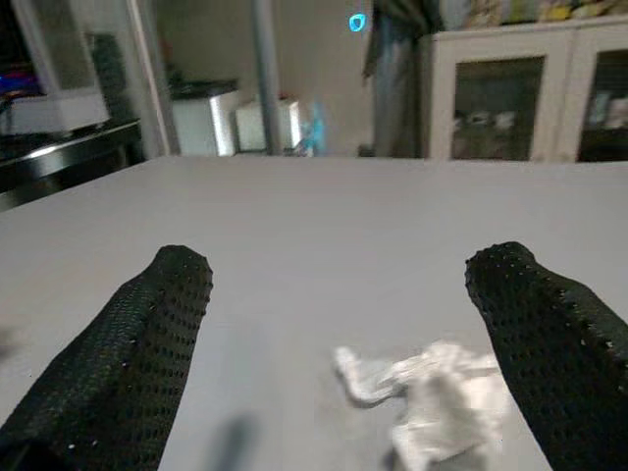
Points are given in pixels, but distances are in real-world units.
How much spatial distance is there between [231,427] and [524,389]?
5.02 inches

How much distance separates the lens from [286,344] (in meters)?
0.211

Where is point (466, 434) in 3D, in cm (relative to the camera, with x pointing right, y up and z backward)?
(5.9, -7.9, -15.1)

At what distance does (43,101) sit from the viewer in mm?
1037

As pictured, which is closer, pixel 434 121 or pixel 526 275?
pixel 526 275

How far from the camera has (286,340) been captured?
21.5 centimetres

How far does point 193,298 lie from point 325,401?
0.359ft

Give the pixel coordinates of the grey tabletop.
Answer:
(294, 245)

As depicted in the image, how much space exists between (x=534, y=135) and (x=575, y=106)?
4.62 inches

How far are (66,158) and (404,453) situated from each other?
118.0 centimetres

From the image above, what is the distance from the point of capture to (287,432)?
0.162m

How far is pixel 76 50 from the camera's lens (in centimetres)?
108.0

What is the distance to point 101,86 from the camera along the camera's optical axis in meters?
1.218

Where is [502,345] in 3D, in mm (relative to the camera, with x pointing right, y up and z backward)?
(43, -26, -89)

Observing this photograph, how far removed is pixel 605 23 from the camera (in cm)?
96.2

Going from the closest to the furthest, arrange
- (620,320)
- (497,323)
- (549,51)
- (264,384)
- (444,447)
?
(620,320)
(497,323)
(444,447)
(264,384)
(549,51)

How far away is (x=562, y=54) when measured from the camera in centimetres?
100.6

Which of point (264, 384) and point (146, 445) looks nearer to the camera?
point (146, 445)
